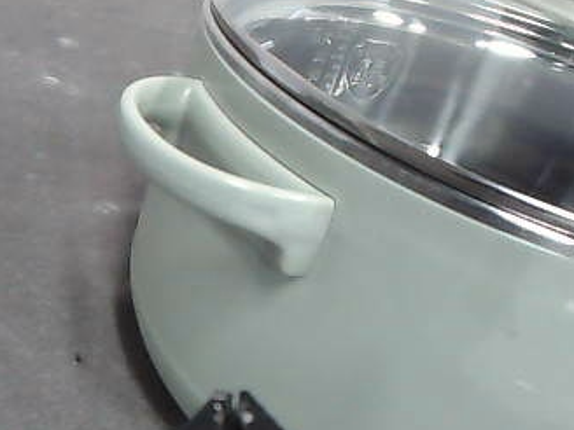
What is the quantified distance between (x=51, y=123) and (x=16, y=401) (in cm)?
22.1

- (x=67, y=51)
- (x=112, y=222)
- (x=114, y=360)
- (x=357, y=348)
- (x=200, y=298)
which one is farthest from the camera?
(x=67, y=51)

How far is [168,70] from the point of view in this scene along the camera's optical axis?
1.888 feet

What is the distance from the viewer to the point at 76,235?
370 millimetres

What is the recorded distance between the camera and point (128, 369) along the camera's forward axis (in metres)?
0.30

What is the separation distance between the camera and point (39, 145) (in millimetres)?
431

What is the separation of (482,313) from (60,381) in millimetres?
163

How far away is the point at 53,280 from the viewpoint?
0.34 meters

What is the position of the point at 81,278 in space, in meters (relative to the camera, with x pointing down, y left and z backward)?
(0.028, 0.090, -0.343)

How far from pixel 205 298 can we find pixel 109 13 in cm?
45.0

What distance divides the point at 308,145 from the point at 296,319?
5.0cm

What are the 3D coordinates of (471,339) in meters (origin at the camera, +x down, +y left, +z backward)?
(0.032, -0.047, -0.203)

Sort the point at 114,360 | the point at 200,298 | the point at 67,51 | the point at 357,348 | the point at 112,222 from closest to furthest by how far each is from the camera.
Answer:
the point at 357,348 < the point at 200,298 < the point at 114,360 < the point at 112,222 < the point at 67,51

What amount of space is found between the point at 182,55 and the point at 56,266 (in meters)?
0.30

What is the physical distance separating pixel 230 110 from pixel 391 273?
0.238ft

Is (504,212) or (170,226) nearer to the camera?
(504,212)

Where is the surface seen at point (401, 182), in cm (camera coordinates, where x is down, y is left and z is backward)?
(-0.8, -2.8, -19.9)

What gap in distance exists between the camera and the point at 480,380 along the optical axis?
206 millimetres

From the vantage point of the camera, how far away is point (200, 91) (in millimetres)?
254

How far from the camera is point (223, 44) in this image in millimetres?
251

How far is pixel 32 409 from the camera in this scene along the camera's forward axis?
0.27 m

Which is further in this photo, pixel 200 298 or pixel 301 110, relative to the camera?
pixel 200 298
